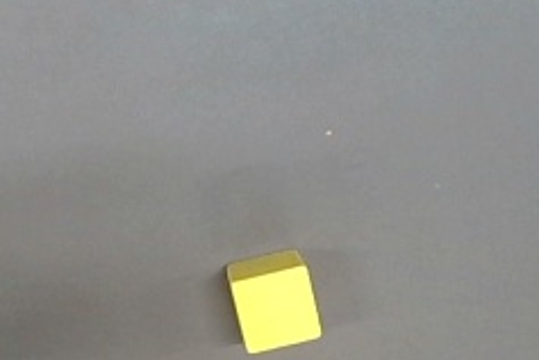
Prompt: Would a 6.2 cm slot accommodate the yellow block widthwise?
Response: yes

